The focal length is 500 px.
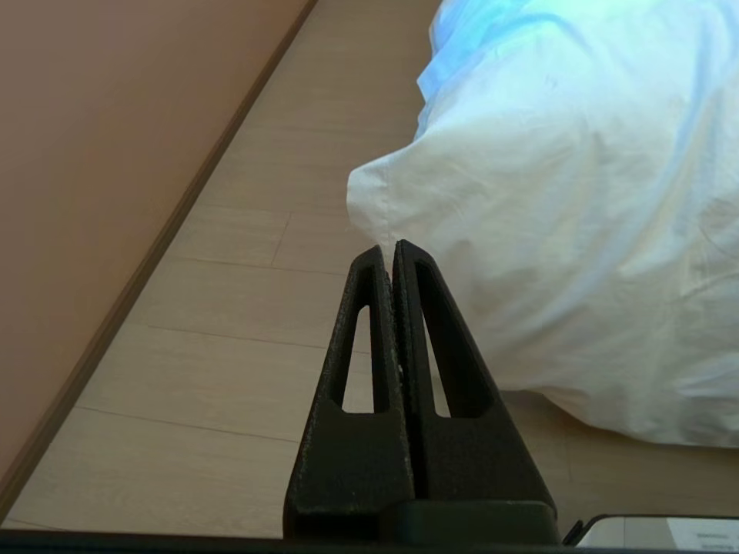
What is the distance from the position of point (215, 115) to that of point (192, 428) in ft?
3.008

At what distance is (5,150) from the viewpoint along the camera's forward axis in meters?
0.720

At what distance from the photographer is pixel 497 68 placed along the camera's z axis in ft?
1.715

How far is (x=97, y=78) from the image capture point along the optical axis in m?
0.908

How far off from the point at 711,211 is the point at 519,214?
0.169 m

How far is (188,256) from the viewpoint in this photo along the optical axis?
3.844 ft

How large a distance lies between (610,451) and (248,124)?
1.341 metres

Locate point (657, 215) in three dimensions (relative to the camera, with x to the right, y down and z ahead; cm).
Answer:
(27.0, -5.8, 48.3)

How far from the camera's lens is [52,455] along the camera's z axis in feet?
2.739

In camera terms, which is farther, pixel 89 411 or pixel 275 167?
pixel 275 167

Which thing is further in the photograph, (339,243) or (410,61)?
(410,61)

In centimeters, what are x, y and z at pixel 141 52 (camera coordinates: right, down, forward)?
(-48.2, -47.4, 103.7)

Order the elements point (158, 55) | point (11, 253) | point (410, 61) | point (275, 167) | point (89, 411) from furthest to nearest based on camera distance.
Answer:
point (410, 61) > point (275, 167) > point (158, 55) > point (89, 411) > point (11, 253)

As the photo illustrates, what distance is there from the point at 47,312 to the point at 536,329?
30.87 inches

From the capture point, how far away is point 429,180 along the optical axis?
1.698 ft

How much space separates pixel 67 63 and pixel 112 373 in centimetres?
56.5

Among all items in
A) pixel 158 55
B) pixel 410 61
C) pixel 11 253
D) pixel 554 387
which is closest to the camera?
pixel 554 387

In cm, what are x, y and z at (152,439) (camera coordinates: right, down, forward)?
(-38.0, 28.5, 85.7)

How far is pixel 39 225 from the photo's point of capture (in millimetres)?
800

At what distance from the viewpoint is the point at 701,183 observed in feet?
1.544

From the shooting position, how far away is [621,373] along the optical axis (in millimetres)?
570

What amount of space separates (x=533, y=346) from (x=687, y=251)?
18.1cm

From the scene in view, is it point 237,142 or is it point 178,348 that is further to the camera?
point 237,142
